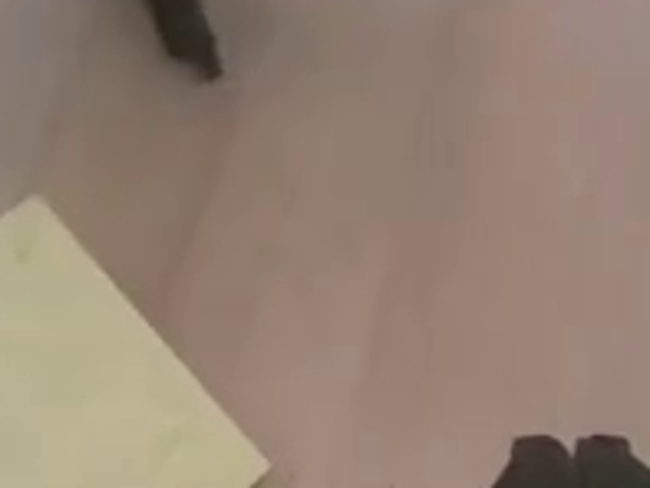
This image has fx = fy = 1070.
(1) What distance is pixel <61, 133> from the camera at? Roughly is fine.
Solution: 29 centimetres.
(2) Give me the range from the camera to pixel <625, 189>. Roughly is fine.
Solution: 29 centimetres.
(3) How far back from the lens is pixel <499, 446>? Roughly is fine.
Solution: 25 centimetres.
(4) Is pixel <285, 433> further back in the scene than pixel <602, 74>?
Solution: No.
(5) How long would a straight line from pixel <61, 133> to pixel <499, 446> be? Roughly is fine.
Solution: 14 centimetres.
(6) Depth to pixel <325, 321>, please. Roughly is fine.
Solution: 27 centimetres.
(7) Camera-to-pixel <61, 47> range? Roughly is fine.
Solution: 30 centimetres.
